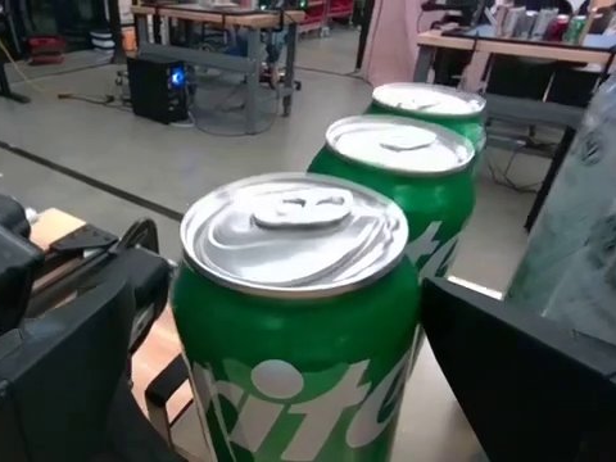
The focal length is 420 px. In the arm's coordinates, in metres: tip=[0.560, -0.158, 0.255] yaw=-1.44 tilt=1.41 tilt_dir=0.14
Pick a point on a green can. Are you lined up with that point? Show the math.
Green can: at (294, 299)
Where the gripper would land, going straight down: (288, 298)
Error right in the image ≈ 0.000 m
Error up in the image ≈ -0.017 m
Image right, in the arm's axes = (cos(yaw), sin(yaw)) = (cos(-1.44), sin(-1.44)) = (0.130, -0.991)
Image up, in the arm's axes = (-sin(yaw), cos(yaw)) = (0.991, 0.130)
Move = error right · image right + error up · image up = 0.000 · (0.130, -0.991) + (-0.017) · (0.991, 0.130) = (-0.017, -0.002) m
Target = tip + move = (0.560, -0.158) + (-0.017, -0.002) = (0.543, -0.160) m
Length of the move = √((-0.017)² + (-0.002)²) = 0.017 m
Lined up (within 0.02 m)? 0.017 < 0.02, so yes
